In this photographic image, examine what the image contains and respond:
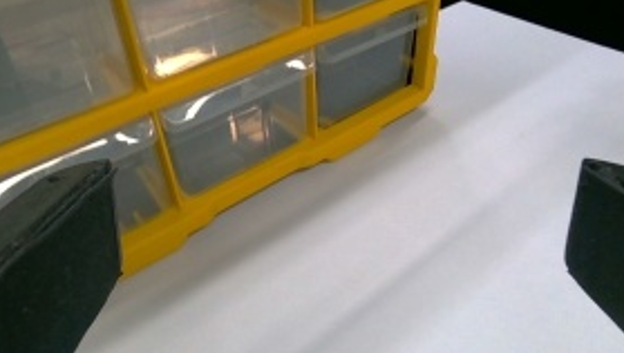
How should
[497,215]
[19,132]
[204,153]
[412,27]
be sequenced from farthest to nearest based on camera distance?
[412,27] > [497,215] > [204,153] > [19,132]

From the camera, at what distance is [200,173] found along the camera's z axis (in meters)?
0.33

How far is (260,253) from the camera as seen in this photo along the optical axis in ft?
1.09

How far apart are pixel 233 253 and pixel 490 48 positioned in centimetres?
38.6

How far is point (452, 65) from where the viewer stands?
1.704 ft

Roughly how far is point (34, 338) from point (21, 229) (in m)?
0.01

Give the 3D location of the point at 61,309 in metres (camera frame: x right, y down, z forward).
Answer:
(-0.038, 0.020, 0.073)

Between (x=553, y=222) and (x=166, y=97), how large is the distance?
27.6cm

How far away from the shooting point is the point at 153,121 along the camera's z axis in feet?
0.91

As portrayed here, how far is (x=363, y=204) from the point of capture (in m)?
0.37

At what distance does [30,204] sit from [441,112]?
419 millimetres

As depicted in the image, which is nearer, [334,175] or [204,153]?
[204,153]

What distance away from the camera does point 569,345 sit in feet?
0.93

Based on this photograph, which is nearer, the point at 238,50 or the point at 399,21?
the point at 238,50

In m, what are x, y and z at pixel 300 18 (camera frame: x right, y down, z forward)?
(-0.008, -0.107, 0.322)

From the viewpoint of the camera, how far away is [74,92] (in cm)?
24.6

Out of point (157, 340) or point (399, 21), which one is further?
point (399, 21)

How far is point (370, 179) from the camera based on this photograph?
0.39m

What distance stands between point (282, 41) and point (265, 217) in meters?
0.13

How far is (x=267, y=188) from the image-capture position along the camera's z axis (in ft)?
1.25

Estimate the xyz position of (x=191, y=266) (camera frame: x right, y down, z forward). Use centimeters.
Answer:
(-8.2, 6.1, 32.7)

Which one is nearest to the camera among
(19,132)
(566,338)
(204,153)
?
(19,132)

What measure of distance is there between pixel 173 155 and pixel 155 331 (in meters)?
0.11
